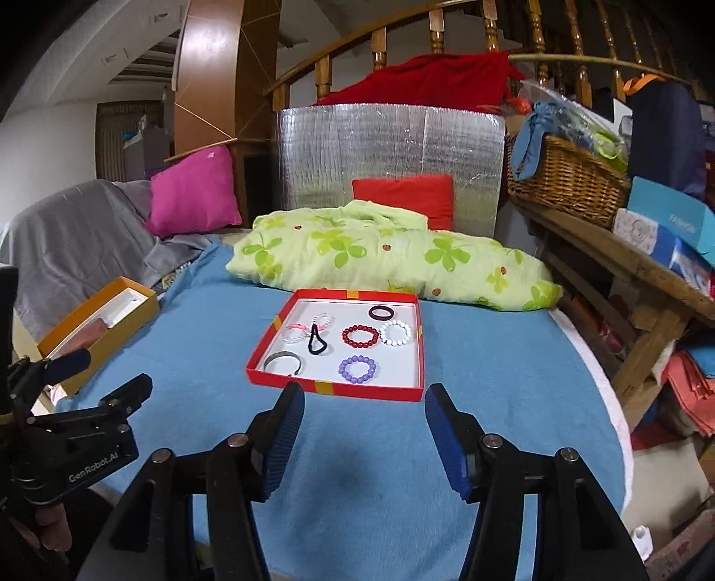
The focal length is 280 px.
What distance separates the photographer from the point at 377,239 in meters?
0.61

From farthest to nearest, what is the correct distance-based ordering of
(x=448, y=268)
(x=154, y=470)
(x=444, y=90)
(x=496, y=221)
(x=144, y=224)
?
(x=496, y=221)
(x=444, y=90)
(x=144, y=224)
(x=448, y=268)
(x=154, y=470)

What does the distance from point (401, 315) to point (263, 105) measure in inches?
47.30

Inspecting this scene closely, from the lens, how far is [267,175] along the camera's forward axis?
1116 millimetres

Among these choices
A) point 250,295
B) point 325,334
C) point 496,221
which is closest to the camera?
point 325,334

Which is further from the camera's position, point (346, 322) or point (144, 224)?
point (144, 224)

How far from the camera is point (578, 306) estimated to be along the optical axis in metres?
0.85

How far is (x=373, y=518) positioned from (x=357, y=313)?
39.3 cm

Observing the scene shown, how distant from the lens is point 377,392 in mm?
368

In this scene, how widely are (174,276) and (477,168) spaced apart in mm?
1167

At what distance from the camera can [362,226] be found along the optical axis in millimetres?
709

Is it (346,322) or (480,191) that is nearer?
(346,322)

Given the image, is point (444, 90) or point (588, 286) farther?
point (444, 90)

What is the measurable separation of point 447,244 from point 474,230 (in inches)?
22.41

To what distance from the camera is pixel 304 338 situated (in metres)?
0.49

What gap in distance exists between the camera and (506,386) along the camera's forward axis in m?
0.39

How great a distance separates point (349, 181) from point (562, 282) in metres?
1.02

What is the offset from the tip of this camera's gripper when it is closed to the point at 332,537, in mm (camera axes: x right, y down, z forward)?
(-33, 204, 95)

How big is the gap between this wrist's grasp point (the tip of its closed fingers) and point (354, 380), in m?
0.28

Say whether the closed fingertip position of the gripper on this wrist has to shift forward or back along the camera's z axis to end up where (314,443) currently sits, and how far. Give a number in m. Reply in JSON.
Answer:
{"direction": "forward", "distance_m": 0.187}

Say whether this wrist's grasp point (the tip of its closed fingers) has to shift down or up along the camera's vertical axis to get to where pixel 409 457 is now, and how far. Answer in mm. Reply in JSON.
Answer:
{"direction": "down", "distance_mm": 136}

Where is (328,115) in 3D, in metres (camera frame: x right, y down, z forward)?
(-0.140, -0.834, 0.922)

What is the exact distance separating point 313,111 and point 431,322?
1.01 m

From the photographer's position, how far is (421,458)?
29.7 cm

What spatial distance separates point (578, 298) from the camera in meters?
0.88

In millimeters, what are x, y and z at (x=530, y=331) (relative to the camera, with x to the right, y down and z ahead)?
(364, 35, 515)

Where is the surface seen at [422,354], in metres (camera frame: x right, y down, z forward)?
(0.092, 0.060, 0.416)
